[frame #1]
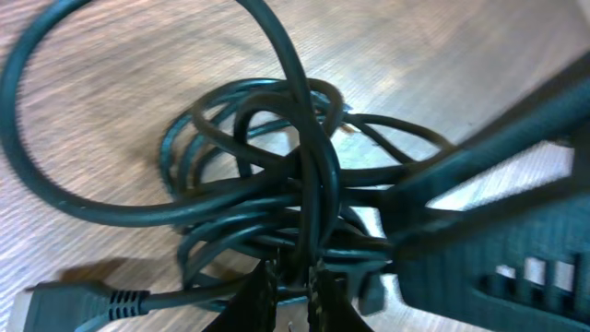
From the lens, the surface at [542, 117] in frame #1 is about seven centimetres away.
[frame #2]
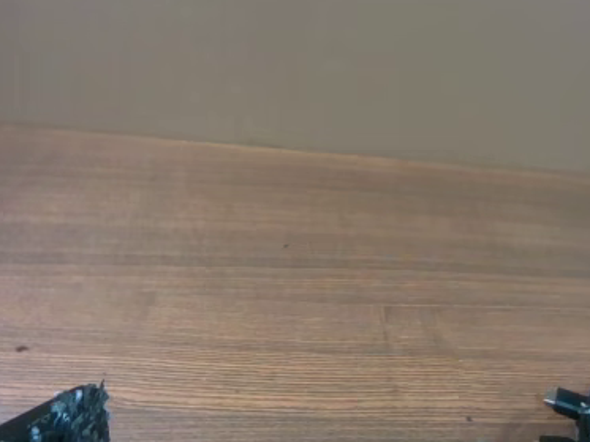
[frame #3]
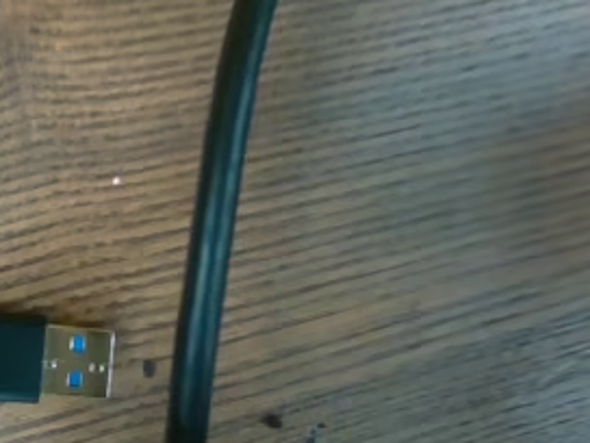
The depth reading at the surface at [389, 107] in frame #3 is fourteen centimetres.
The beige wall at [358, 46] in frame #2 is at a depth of fifty-six centimetres.
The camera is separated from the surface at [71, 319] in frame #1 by eleven centimetres.
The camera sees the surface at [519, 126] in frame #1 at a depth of eight centimetres.
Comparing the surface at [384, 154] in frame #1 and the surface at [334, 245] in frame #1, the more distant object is the surface at [384, 154] in frame #1.
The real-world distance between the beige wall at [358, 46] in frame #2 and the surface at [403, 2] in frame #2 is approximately seven centimetres.
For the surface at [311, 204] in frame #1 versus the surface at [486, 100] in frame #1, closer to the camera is the surface at [311, 204] in frame #1.
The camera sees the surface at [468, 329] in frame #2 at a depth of thirty-six centimetres.
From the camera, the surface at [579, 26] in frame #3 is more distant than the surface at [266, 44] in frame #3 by three centimetres.
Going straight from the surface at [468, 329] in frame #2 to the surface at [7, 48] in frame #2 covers fifty-four centimetres.
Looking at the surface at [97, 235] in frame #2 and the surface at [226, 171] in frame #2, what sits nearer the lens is the surface at [97, 235] in frame #2.
